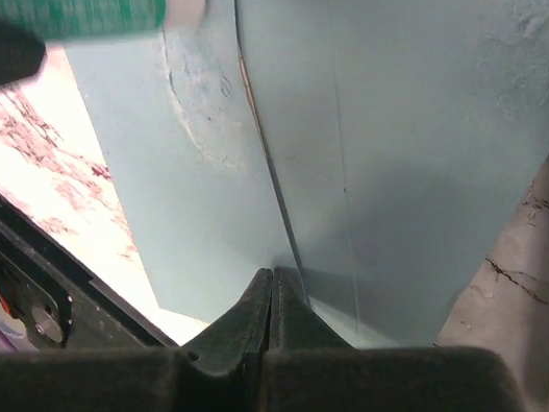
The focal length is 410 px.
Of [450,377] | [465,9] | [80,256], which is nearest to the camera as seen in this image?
[450,377]

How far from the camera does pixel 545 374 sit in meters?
0.109

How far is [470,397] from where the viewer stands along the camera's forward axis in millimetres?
29

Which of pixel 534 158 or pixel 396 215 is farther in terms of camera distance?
pixel 396 215

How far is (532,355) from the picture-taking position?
0.356 feet

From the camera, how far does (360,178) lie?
11.4 cm

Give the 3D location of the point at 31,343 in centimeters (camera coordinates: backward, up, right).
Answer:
(-34.5, -11.5, -20.3)

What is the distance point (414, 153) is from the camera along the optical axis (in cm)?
10.2

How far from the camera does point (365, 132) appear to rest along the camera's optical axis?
0.108m

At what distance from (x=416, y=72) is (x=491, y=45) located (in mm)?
16

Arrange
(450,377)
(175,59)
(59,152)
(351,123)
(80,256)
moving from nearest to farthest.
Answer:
(450,377)
(351,123)
(175,59)
(59,152)
(80,256)

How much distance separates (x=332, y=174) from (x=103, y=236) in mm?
141

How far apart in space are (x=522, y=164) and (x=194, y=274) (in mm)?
135

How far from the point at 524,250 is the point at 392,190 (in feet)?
0.119

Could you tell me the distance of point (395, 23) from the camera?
9.3cm

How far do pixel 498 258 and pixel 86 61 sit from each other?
15.5 cm

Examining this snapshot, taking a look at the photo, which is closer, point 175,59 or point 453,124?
point 453,124

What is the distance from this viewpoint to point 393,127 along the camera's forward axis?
10.3 centimetres

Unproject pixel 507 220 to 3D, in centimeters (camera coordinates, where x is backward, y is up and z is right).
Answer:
(-9.7, -0.4, 5.7)

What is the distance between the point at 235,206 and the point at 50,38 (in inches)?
2.94

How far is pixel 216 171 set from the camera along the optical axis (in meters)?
0.145

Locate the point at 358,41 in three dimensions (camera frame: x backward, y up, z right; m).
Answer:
(-0.099, 0.040, 0.020)

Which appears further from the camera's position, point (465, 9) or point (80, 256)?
point (80, 256)
